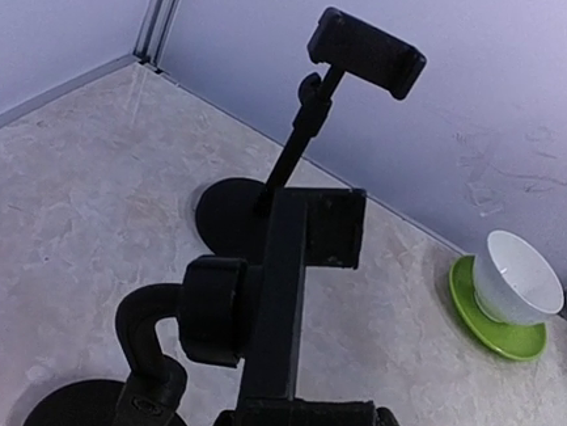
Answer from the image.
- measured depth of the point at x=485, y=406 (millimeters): 386
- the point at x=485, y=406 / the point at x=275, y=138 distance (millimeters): 443
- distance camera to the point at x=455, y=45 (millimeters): 510
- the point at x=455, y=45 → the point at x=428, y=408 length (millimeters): 409
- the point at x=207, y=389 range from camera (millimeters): 303
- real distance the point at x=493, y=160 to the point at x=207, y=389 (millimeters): 464
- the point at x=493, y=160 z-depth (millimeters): 568
